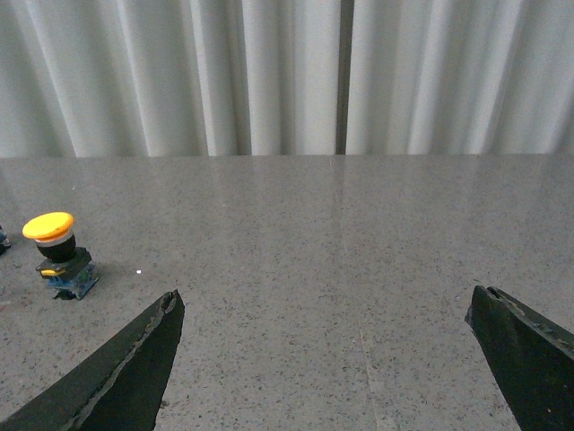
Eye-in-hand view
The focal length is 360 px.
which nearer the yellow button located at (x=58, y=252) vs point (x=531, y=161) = The yellow button located at (x=58, y=252)
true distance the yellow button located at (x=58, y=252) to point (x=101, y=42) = 19 inches
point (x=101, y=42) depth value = 24 inches
